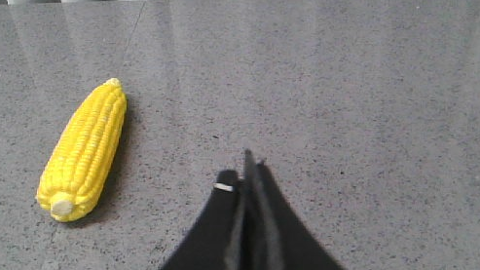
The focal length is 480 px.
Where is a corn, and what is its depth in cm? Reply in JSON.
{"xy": [75, 174], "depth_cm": 36.5}
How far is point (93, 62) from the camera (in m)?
0.605
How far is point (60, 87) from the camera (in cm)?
55.7
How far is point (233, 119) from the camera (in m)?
0.495
